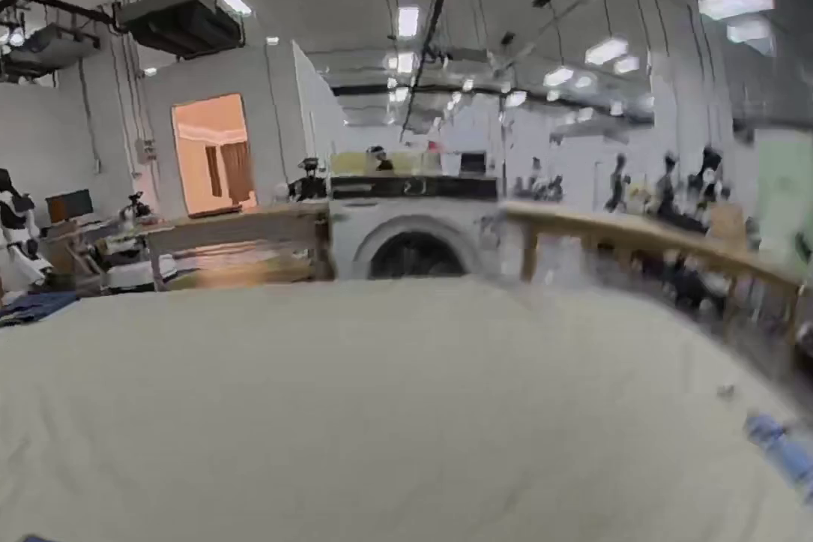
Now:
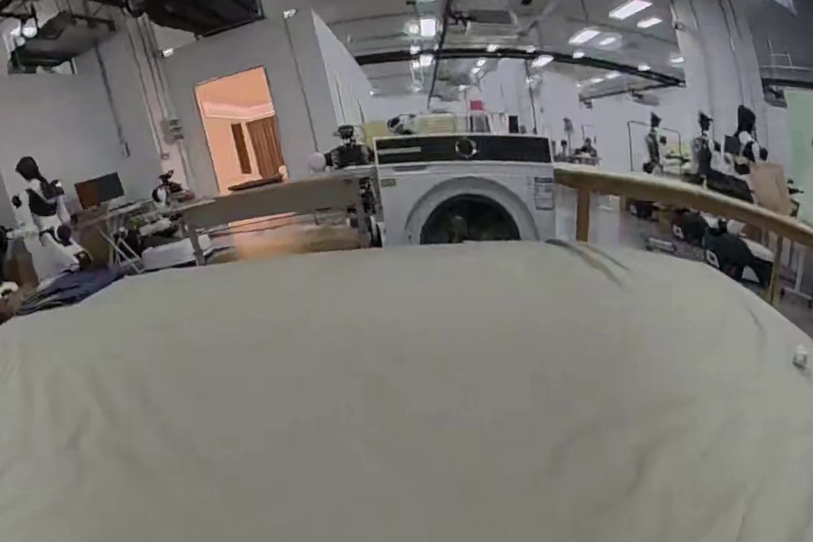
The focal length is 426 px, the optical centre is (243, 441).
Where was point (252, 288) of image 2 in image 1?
[197, 320]
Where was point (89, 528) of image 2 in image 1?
[29, 533]
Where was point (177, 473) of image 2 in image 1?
[107, 489]
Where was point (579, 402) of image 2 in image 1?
[473, 435]
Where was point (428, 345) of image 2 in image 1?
[343, 382]
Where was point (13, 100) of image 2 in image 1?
out of view
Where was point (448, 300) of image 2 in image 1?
[372, 338]
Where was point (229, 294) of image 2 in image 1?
[175, 325]
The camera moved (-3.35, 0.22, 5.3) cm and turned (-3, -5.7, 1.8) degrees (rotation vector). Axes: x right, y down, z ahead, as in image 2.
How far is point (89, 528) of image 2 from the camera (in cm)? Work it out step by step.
Same point in image 1: (29, 533)
Lens distortion: too large to triangulate
Depth ≈ 30.0 cm
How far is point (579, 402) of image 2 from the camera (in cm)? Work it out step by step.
Same point in image 1: (473, 435)
Lens distortion: too large to triangulate
Depth ≈ 28.6 cm
